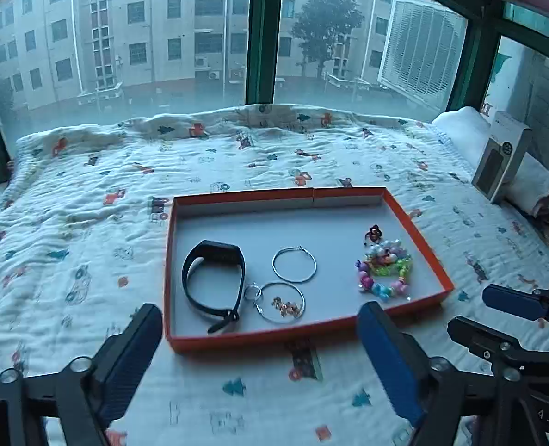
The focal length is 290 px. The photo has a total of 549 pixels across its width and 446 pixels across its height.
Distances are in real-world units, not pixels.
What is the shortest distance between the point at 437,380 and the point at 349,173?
1.418ft

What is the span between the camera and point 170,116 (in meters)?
0.488

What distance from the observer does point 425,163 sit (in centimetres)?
53.5

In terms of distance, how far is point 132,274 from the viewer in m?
0.280

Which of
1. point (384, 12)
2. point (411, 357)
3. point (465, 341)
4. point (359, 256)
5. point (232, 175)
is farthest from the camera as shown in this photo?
point (384, 12)

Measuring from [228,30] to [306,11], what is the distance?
160 mm

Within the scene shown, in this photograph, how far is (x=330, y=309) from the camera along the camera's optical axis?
27.3 centimetres

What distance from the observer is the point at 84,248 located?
0.295 m

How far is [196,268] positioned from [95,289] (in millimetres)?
118

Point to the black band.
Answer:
[213, 283]

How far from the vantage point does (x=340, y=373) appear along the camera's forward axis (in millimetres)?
223

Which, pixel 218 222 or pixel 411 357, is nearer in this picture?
pixel 411 357

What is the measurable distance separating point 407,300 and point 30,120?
2.397 ft

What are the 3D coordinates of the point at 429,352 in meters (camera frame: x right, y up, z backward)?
(0.161, -0.131, -0.239)

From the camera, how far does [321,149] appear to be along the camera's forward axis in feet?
1.699

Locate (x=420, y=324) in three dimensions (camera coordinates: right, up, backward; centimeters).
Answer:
(15.9, -10.8, -26.5)

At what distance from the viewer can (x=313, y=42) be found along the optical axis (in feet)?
1.631

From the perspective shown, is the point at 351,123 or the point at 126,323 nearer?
the point at 126,323

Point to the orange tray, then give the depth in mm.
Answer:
(305, 330), 232 mm
